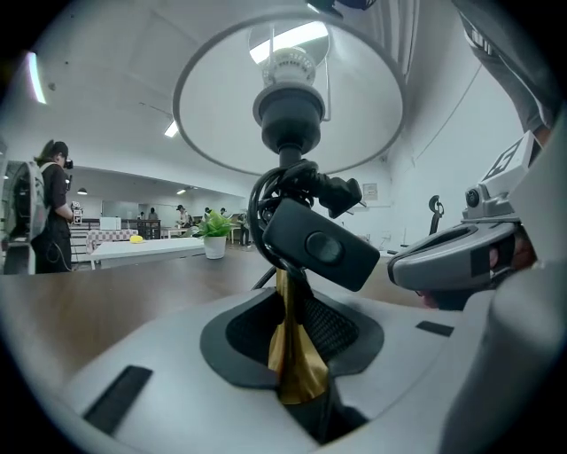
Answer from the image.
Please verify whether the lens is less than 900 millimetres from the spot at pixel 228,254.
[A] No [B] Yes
B
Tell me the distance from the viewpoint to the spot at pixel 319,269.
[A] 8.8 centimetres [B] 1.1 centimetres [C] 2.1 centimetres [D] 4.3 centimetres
A
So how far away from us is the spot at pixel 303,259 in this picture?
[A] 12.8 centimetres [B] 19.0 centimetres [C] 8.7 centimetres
C
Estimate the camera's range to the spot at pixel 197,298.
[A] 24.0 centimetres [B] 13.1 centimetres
A
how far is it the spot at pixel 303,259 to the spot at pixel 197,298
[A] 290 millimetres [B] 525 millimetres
A
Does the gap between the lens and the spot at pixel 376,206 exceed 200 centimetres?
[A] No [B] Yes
B
